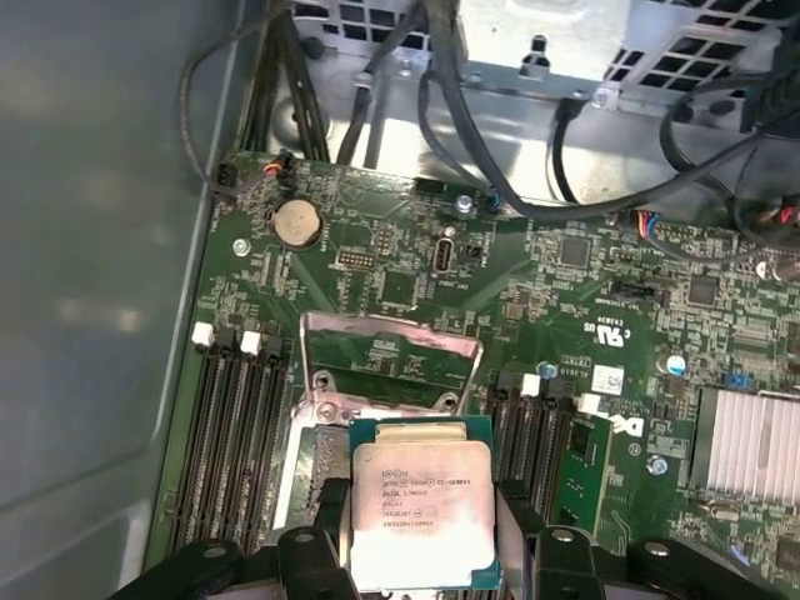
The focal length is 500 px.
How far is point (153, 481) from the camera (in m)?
0.21
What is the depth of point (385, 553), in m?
0.15
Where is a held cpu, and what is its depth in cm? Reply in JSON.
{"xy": [421, 519], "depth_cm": 14.9}
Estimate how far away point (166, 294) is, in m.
0.20
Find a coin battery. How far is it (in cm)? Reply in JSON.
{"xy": [298, 221], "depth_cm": 21.5}
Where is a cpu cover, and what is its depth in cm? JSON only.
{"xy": [390, 364], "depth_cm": 21.6}
